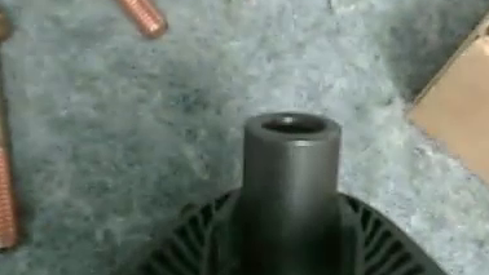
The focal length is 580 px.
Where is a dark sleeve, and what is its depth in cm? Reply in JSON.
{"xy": [291, 162], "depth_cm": 11.0}
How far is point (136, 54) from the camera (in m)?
0.18
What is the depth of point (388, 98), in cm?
19.9
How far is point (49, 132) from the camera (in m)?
0.17
